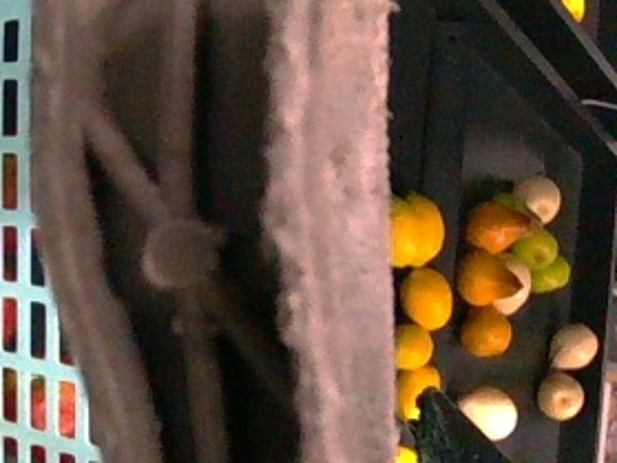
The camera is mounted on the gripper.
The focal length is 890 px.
What's the distance between the point at (47, 76) and the point at (47, 439) (meters)? Leave out the unit.
=> 0.270
which is deeper the point at (385, 371) or the point at (51, 413)
=> point at (51, 413)
Please compare the point at (47, 439) and the point at (54, 5) and say which is nearer to the camera.
=> point at (54, 5)
the depth at the point at (47, 76) (meters)? Leave out the unit.
=> 0.071
What's the depth of the point at (1, 262) in this frame (meters)? Leave out the unit.
=> 0.313
Work out how far the point at (1, 262) is from the point at (54, 5). Use meters. Leave out the unit.
=> 0.261
how far is it the point at (51, 413) to the point at (385, 371)
Use meters. Leave out the unit.
=> 0.259
